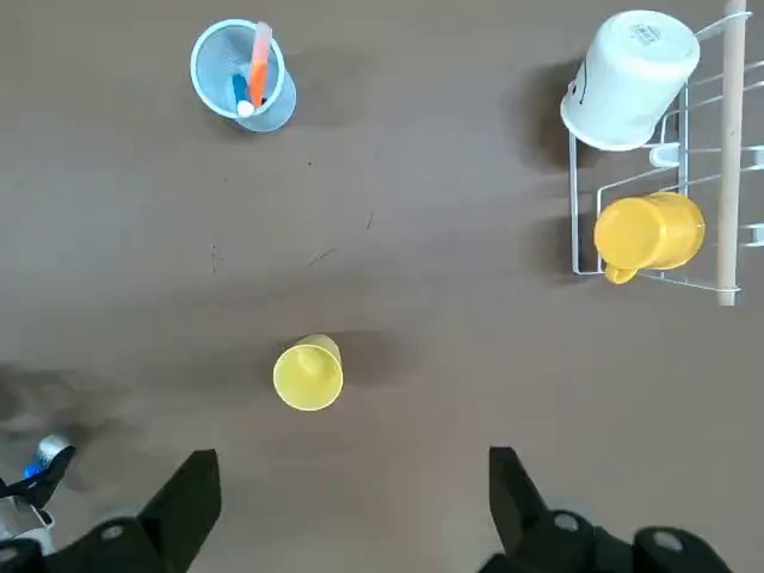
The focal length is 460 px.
* **the yellow IKEA cup at 653,232 target offset from the fingertips (cm; positive means right and down and forward):** (+24, -7, +25)
